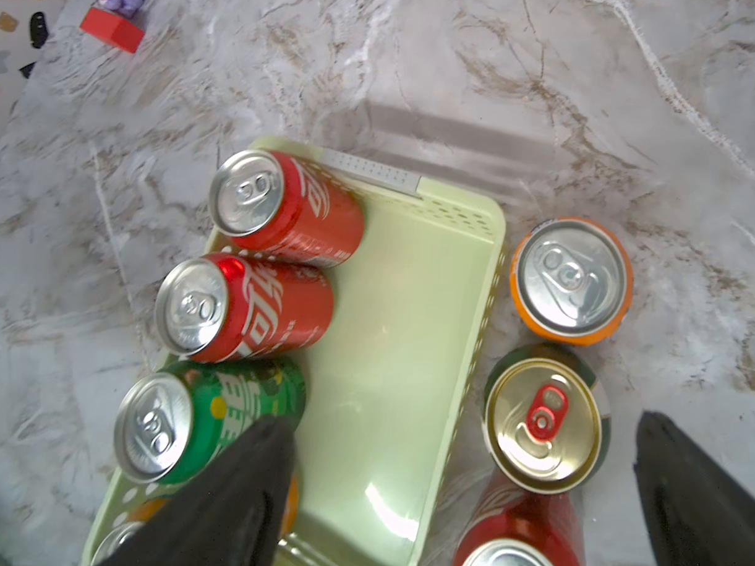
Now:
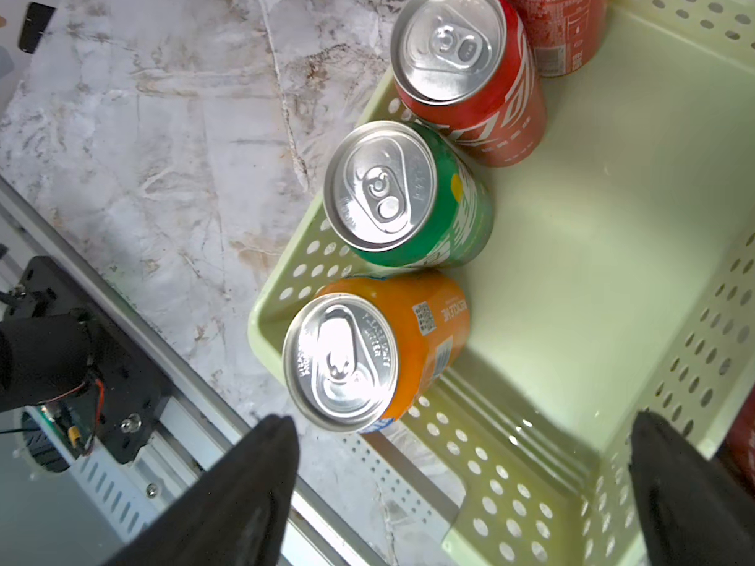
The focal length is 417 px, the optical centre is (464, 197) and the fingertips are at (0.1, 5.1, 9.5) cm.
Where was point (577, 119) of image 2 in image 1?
[356, 292]
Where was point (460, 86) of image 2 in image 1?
[204, 335]
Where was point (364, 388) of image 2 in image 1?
out of view
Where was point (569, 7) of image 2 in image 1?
[293, 245]
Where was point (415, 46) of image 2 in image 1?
[174, 311]
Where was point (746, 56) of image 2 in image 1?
[452, 225]
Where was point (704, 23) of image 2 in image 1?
[417, 211]
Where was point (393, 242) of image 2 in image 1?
[166, 469]
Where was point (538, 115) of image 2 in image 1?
[311, 309]
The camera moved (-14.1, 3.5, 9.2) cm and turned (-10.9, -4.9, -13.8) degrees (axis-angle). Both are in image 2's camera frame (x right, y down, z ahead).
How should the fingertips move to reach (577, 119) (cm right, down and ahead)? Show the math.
Same point in image 1: (356, 292)
Lens distortion: small
Corrected for the turn = (356, 292) rotated by (10.9, 4.9, 13.8) degrees = (385, 188)
Disparity in x = 385 − 577 = -192 px
Pixels from centre = 385 − 464 = -79 px
Depth = (focal length × move right − pixels from centre × move ahead) ÷ disparity = (417 × (-14.1) − (-79) × 9.2) ÷ (-192) = (-5879.7 − (-726.8)) ÷ (-192) = -5152.9 ÷ (-192) = 26.8 cm
Right of the camera ≈ 7.3 cm
Down from the camera ≈ -4.7 cm
From the fingertips = (right, down, depth) − fingertips = (7.3, -4.7, 26.8) − (0.1, 5.1, 9.5) = (7.2, -9.8, 17.3) cm
Between the fingers? no
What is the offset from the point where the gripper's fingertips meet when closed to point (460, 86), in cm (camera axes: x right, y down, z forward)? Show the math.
Same point in image 1: (204, 335)
Lens distortion: small
Corrected for the turn = (204, 335) rotated by (10.9, 4.9, 13.8) degrees = (243, 192)
Disparity in x = 243 − 460 = -217 px
Pixels from centre = 243 − 464 = -221 px
Depth = (focal length × move right − pixels from centre × move ahead) ÷ disparity = (417 × (-14.1) − (-221) × 9.2) ÷ (-217) = (-5879.7 − (-2033.2)) ÷ (-217) = -3846.5 ÷ (-217) = 17.7 cm
Right of the camera ≈ -0.2 cm
Down from the camera ≈ -4.4 cm
From the fingertips = (right, down, depth) − fingertips = (-0.2, -4.4, 17.7) − (0.1, 5.1, 9.5) = (-0.3, -9.5, 8.2) cm
Between the fingers? no
